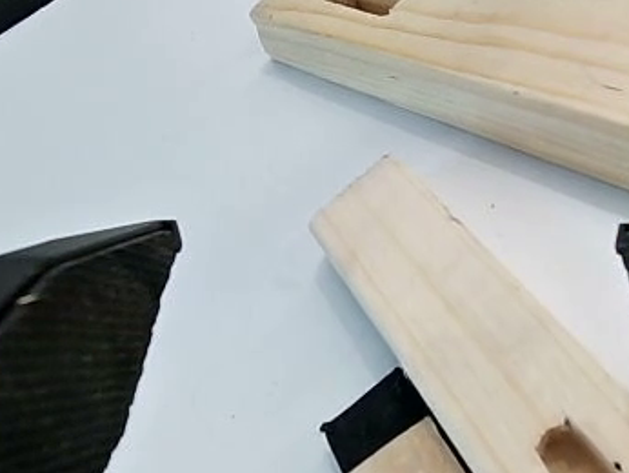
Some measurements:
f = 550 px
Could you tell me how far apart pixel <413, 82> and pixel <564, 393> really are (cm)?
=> 11.8 centimetres
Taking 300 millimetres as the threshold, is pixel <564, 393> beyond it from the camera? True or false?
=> false
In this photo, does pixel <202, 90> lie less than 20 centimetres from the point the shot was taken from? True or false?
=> false
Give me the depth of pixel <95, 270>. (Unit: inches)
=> 3.1 inches
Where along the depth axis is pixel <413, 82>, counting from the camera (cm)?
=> 18.9 centimetres
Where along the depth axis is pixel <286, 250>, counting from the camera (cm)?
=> 19.6 centimetres
